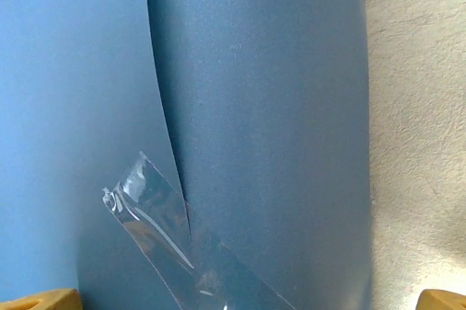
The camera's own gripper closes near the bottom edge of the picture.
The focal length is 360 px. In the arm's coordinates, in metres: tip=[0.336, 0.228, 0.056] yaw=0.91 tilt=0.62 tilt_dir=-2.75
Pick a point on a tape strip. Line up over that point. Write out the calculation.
Tape strip: pixel (203, 273)
Going straight down, the gripper lands at: (249, 306)
Error right in the picture ≈ -0.001 m
Error up in the picture ≈ 0.016 m
Picture right, in the arm's axes = (cos(yaw), sin(yaw)) = (cos(0.91), sin(0.91)) = (0.614, 0.790)
Picture up, in the arm's axes = (-sin(yaw), cos(yaw)) = (-0.790, 0.614)
Move = error right × picture right + error up × picture up = -0.001 × (0.614, 0.790) + 0.016 × (-0.790, 0.614) = (-0.013, 0.009) m
Target = tip + move = (0.336, 0.228) + (-0.013, 0.009) = (0.323, 0.237) m
Distance to move = √((-0.013)² + 0.009²) = 0.016 m
Lined up before the move (within 0.02 m)? 0.016 < 0.02, so yes
